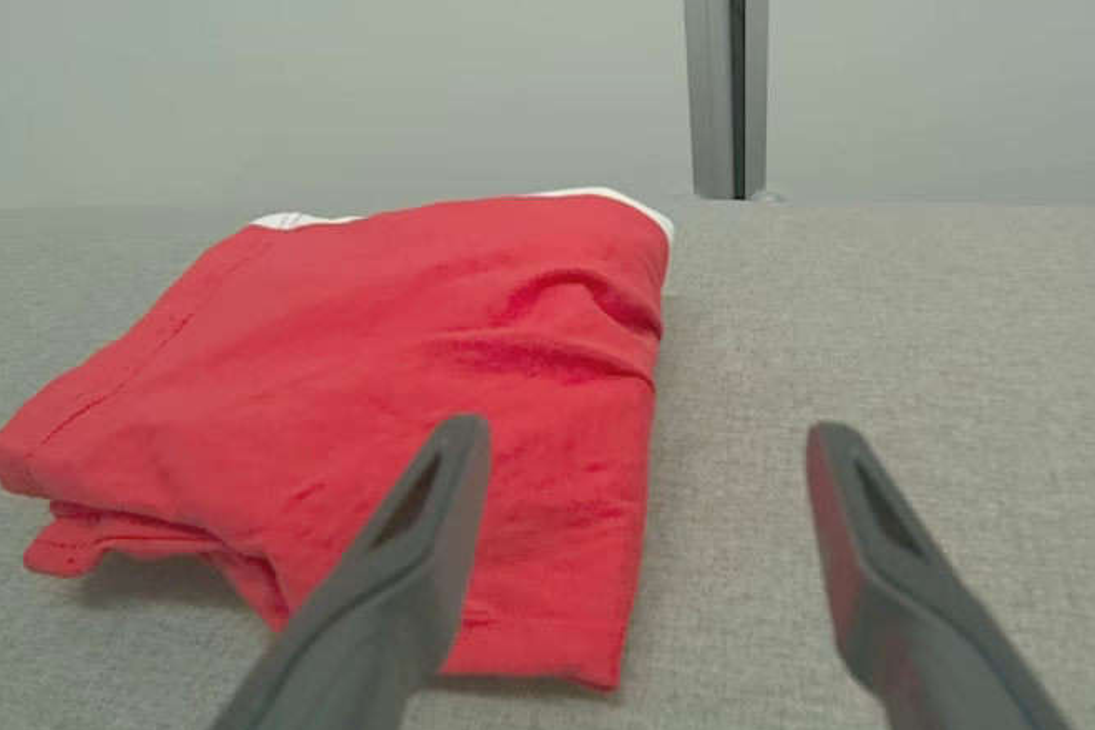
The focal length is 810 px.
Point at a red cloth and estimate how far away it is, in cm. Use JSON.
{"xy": [221, 442], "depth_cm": 19.1}
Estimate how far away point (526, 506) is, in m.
0.186
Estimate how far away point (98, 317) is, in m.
0.341
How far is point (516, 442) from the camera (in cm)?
19.2
